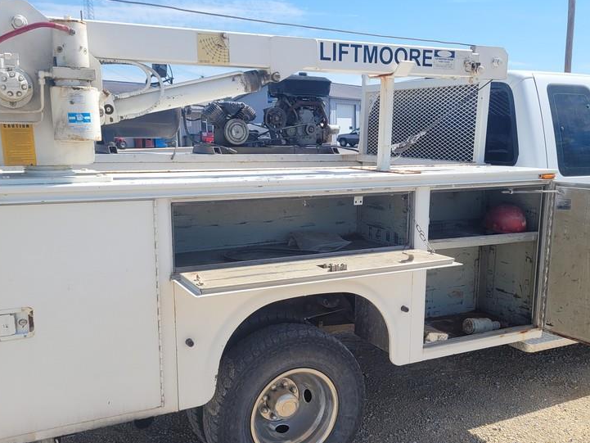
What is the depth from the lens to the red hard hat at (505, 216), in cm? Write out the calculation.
Edge pixels: (484, 219), (526, 219)
Actual size across the line of sight ≈ 29.0 cm
Size in pixels = 526 - 484 = 42 px
Focal length ≈ 640 px
Distance = focal length * actual size / size in pixels = 640 * 29.0 / 42 = 441.9 cm
